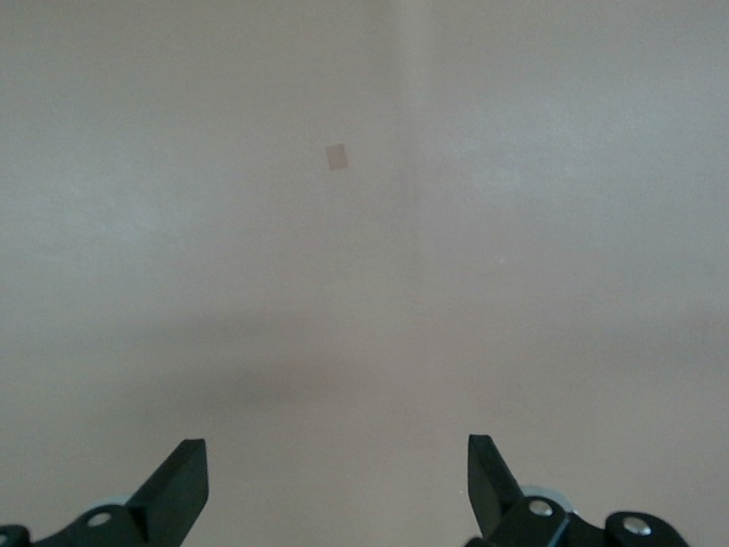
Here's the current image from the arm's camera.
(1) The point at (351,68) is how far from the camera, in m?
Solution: The camera is 0.527 metres from the point at (351,68).
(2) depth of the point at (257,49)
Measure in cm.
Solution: Estimated at 52.5 centimetres.
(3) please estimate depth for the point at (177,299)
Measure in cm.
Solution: Approximately 56.7 centimetres.
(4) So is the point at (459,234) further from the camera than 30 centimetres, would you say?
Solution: Yes
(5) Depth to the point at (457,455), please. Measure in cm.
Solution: The point at (457,455) sits about 59.0 centimetres away.
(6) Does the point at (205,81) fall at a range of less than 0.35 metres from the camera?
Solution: No
